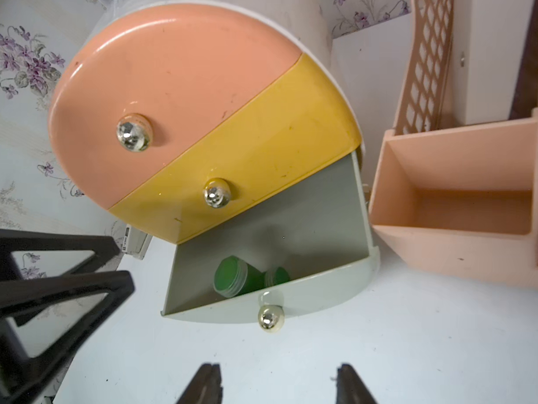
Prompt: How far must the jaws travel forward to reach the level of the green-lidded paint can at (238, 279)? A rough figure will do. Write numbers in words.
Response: one hundred thirty millimetres

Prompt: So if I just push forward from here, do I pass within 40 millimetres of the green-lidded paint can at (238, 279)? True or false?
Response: false

